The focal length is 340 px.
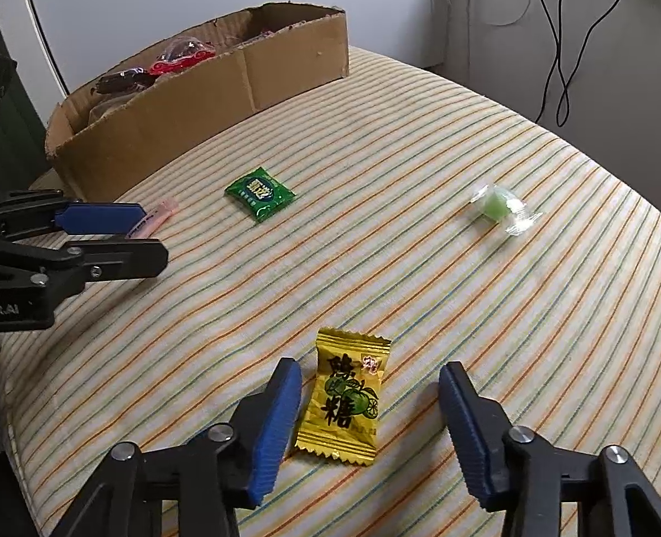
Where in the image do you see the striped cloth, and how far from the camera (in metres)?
(558, 320), 0.123 metres

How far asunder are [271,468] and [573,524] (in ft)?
0.37

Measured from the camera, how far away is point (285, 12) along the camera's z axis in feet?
0.96

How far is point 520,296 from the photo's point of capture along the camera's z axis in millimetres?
133

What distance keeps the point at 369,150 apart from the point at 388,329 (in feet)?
0.39

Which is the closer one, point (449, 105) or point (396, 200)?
point (396, 200)

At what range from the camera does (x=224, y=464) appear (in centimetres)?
6.9

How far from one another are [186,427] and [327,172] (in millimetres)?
152

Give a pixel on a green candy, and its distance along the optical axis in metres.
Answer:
(261, 194), 0.184 metres

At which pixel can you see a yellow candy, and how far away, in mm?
(345,403), 112 mm

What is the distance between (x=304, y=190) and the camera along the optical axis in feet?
0.61

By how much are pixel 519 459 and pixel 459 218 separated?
0.408ft

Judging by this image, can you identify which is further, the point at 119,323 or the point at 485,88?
the point at 485,88

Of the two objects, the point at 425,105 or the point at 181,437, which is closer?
the point at 181,437

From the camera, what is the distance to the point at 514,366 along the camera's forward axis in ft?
0.38

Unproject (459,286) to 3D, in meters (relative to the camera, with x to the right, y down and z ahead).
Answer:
(0.056, 0.007, 0.140)

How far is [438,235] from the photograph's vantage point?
157 mm

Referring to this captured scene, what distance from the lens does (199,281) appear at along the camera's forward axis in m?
0.16

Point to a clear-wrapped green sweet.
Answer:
(500, 208)

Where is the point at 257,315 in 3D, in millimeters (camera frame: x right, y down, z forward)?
(-32, 20, 145)

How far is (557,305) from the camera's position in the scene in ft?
0.42
